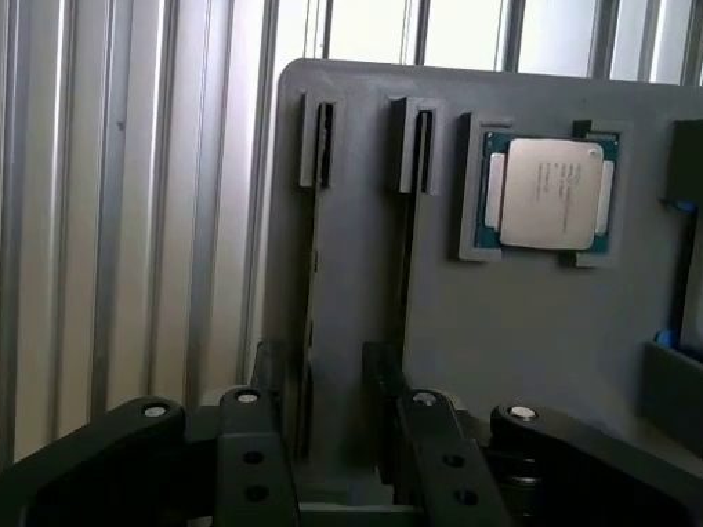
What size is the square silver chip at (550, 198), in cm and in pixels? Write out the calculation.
True size ≈ 4.1 cm
Endpoints: (546, 247), (556, 140)
Apparent size = sqrt((556 - 546)^2 + (247 - 140)^2) = 107 px
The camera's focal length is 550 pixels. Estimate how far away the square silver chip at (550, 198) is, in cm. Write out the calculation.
Depth = focal length * true size / apparent size = 550 * 4.1 / 107 = 21.1 cm
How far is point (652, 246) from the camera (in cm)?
22.4
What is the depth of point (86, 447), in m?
0.088
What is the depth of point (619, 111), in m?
0.220
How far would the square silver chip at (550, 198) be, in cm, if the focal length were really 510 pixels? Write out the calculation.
Depth = focal length * true size / apparent size = 510 * 4.1 / 107 = 19.5 cm
